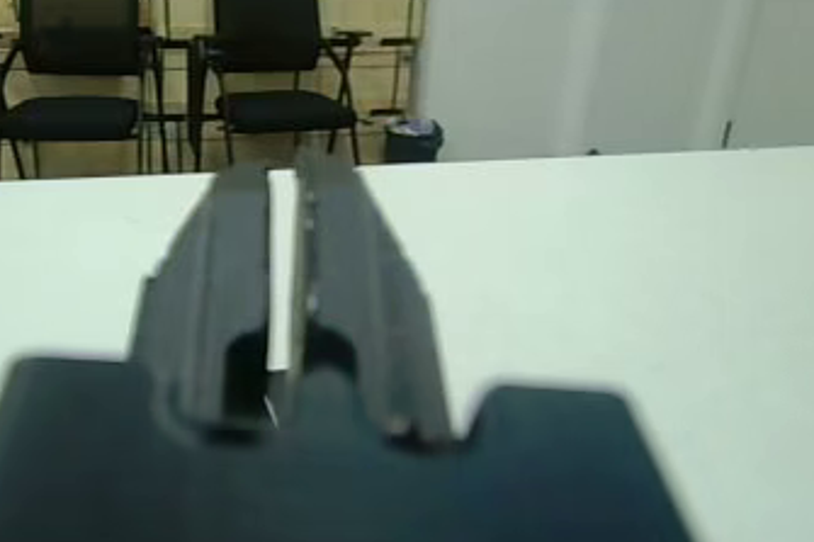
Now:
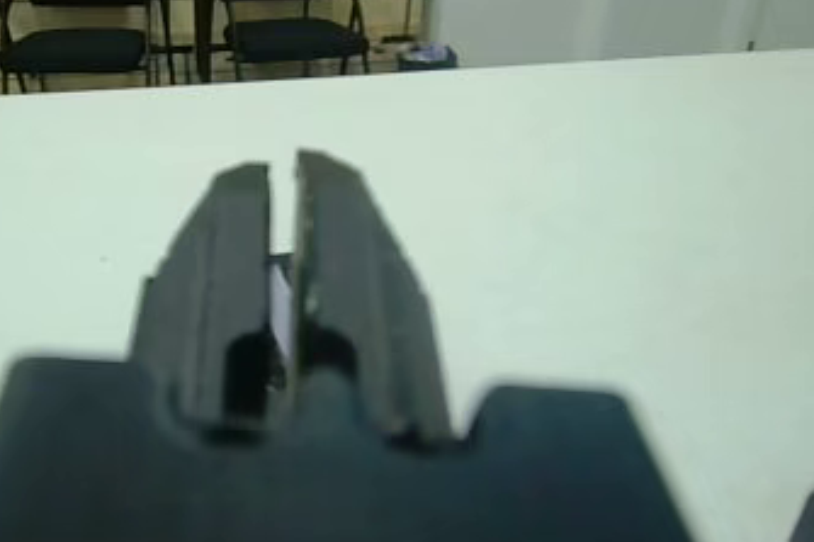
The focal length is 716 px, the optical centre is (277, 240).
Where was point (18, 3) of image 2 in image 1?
[14, 71]
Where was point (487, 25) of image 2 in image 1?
[473, 101]
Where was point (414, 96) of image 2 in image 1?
[390, 192]
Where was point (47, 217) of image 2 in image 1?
[19, 319]
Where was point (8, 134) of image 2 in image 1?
out of view
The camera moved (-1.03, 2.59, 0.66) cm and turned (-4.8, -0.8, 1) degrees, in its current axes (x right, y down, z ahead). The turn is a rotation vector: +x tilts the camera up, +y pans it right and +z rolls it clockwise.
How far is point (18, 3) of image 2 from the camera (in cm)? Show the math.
In image 1: (14, 71)
Lens distortion: small
Without the rotation = (14, 71) rotated by (4.8, 0.8, -1) degrees = (16, 12)
Shift in y = 12 - 3 = 9 px, too small to triangulate
Depth by eye ≈ 249.0 cm
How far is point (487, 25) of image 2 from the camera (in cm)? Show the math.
In image 1: (473, 101)
Lens distortion: small
Without the rotation = (473, 101) rotated by (4.8, 0.8, -1) degrees = (485, 33)
Shift in y = 33 - 25 = 8 px, too small to triangulate
Depth by eye ≈ 264.0 cm
